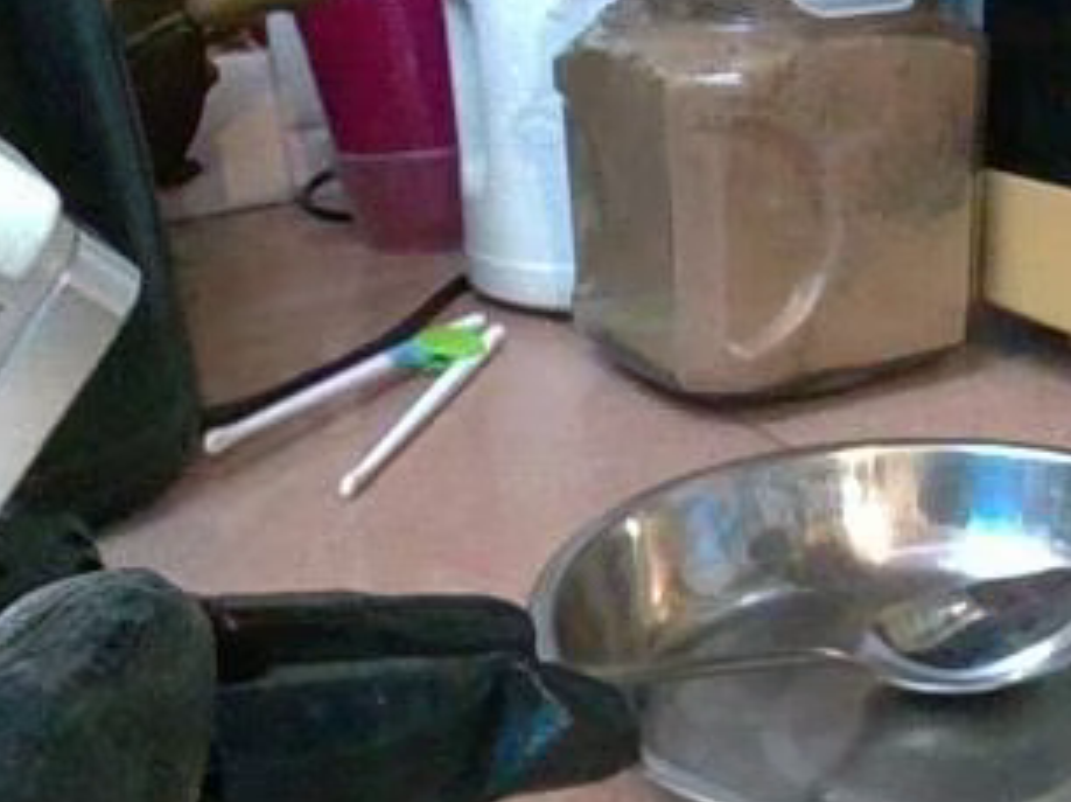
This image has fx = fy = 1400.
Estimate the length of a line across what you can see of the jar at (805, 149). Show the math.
True size ≈ 13.2 cm
Edge pixels: (571, 166), (976, 138)
Size in pixels = √((976 − 571)² + (166 − 138)²) = 406 px
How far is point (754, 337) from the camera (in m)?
0.426
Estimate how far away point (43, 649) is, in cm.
8.0
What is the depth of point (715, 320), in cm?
42.5
